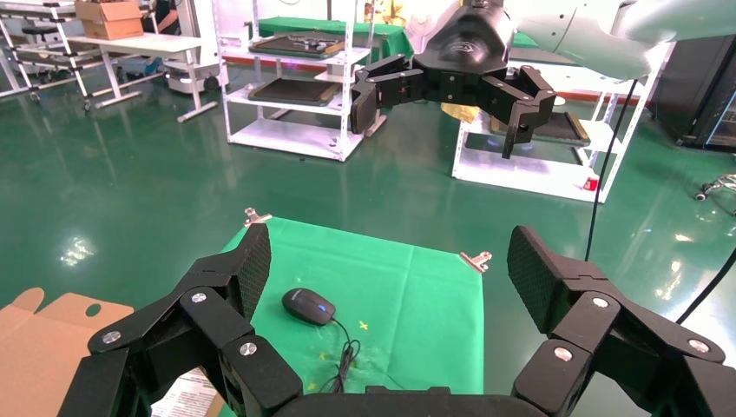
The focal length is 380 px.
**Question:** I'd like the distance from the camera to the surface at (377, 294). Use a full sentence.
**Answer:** The estimated depth of the surface at (377, 294) from the camera is 80.1cm.

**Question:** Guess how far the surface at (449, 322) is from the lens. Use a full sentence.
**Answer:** By my estimate, the surface at (449, 322) is 74.9cm from the camera.

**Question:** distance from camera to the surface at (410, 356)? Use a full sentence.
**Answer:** The distance between the lens and the surface at (410, 356) is 67.8cm.

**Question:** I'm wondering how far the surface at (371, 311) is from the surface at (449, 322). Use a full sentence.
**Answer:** The surface at (449, 322) and the surface at (371, 311) sit about 15.7cm from each other.

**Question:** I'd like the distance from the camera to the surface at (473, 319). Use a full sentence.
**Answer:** From the viewpoint of this photo, the surface at (473, 319) is 76.3cm away.

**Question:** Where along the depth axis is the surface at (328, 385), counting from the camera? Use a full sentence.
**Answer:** Along the camera's viewing axis, the surface at (328, 385) is 62.4cm out.

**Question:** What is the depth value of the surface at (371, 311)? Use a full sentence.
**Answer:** The surface at (371, 311) sits 76.1cm from the camera.

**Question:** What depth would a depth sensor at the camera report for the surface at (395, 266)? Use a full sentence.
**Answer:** From the viewpoint of this photo, the surface at (395, 266) is 88.0cm away.

